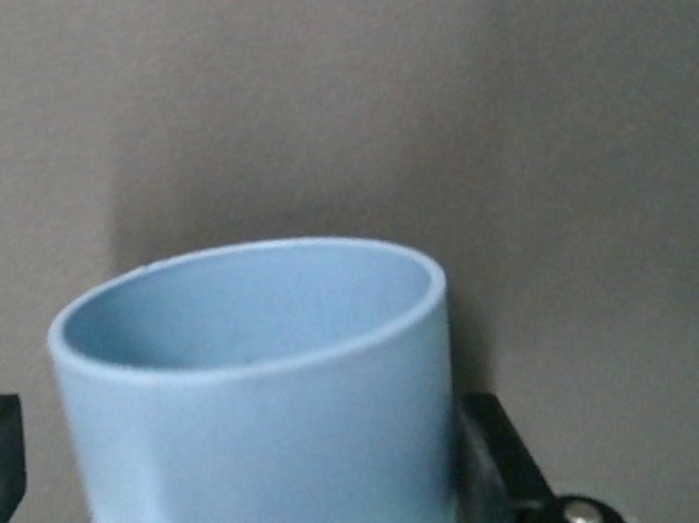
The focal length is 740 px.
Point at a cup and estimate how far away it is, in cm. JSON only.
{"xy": [258, 386], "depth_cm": 12.1}
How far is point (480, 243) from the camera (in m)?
0.178
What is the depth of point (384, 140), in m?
0.179
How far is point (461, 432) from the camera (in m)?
0.144
